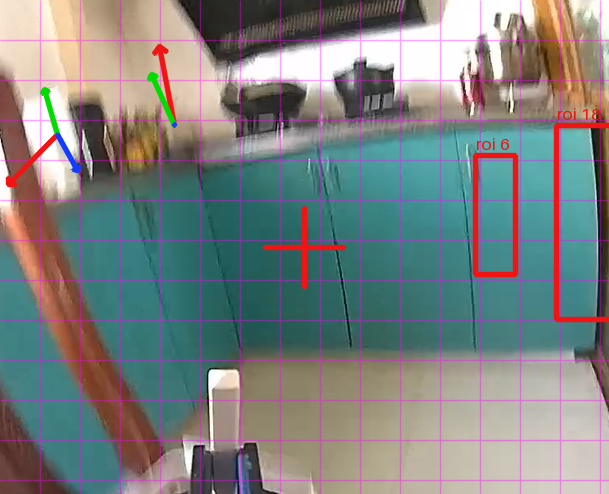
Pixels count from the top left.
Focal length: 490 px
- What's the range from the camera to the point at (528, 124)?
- 4.2 feet
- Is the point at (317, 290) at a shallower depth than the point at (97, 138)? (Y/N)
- N
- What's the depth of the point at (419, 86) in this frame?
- 5.9 feet
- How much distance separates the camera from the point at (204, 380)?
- 5.0 feet
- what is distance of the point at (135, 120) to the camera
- 6.5 feet
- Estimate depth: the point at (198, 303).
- 5.1 feet
